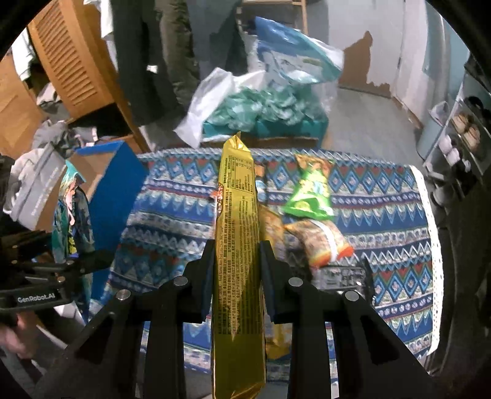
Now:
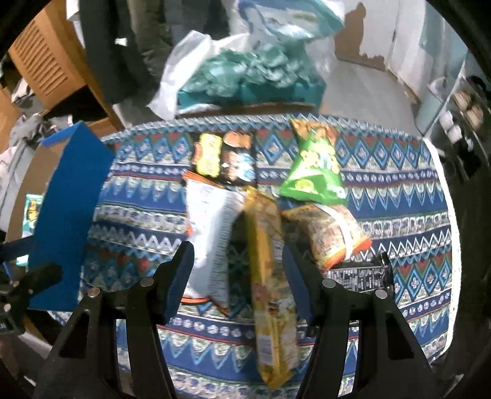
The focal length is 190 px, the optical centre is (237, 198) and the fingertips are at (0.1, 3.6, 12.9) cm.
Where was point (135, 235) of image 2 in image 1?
[168, 238]
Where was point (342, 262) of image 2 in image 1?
[329, 263]
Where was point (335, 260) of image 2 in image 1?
[322, 260]
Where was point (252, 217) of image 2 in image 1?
[262, 227]
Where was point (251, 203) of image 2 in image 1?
[262, 217]
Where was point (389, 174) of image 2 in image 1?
[374, 197]
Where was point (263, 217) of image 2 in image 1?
[270, 227]
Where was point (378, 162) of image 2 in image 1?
[366, 188]
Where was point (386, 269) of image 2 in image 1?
[365, 271]
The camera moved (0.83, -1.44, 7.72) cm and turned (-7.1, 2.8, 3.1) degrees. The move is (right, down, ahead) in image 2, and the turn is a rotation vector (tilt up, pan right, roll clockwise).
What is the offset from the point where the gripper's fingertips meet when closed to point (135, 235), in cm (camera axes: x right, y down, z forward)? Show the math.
Same point in image 1: (168, 238)
Lens distortion: too large to triangulate
Depth by eye ~ 23.4 cm
Right of the camera ~ -14.2 cm
Down from the camera ~ 5.1 cm
Offset = (right, down, depth) - fingertips = (-14.2, 5.1, 23.4) - (0.1, 3.6, 12.9) = (-14.3, 1.5, 10.5) cm
Between the fingers? no
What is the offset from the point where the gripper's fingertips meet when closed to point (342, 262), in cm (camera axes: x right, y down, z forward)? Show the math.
Same point in image 1: (329, 263)
Lens distortion: noticeable, but triangulation still works here
With the camera's turn undone = (329, 263) rotated by (7.1, -2.8, -3.1) degrees = (318, 232)
Disparity in y = 232 - 262 = -30 px
Pixels from centre = 232 - 198 = 34 px
Depth = (focal length * move down - pixels from centre * move ahead) / disparity = (190 * (-1.44) - 34 * 7.72) / (-30) = (-273.6 - 262.48) / (-30) = -536.08 / (-30) = 17.9 cm
Right of the camera ~ 11.7 cm
Down from the camera ~ 7.1 cm
Offset = (right, down, depth) - fingertips = (11.7, 7.1, 17.9) - (0.1, 3.6, 12.9) = (11.6, 3.5, 5.0) cm
Between the fingers? no
